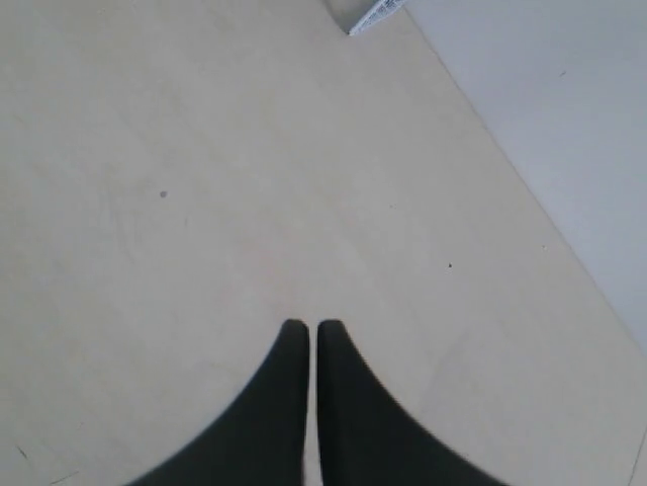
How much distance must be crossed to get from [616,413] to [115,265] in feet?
1.697

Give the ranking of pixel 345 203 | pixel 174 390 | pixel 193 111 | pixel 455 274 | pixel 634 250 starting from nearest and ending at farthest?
pixel 174 390, pixel 193 111, pixel 345 203, pixel 455 274, pixel 634 250

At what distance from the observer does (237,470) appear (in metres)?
0.061

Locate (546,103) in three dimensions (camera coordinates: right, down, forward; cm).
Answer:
(22.2, -11.7, 49.8)

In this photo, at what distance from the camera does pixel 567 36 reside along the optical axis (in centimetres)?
45.2

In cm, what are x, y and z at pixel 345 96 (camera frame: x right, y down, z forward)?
(2.1, -11.5, 46.1)

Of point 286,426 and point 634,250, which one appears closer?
point 286,426

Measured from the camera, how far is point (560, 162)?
0.522 m

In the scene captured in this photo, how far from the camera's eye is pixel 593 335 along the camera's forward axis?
0.547 m

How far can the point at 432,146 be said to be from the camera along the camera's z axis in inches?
19.77

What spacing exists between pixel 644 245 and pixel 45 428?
1.775ft

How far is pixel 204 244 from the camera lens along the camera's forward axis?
34.8cm

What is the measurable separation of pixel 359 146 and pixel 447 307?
0.541 ft

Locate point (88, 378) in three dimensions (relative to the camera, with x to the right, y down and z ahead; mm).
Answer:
(-135, 90, 290)

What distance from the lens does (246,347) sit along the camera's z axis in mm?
341

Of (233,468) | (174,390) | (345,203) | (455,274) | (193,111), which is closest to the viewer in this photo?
(233,468)

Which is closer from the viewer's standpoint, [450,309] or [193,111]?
[193,111]

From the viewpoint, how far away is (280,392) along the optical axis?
8.3 cm

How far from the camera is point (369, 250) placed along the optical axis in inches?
16.61

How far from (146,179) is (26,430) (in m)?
0.162

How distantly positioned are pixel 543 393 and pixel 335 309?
0.241 meters

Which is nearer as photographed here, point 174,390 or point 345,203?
point 174,390

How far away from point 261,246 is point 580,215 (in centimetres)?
36.6
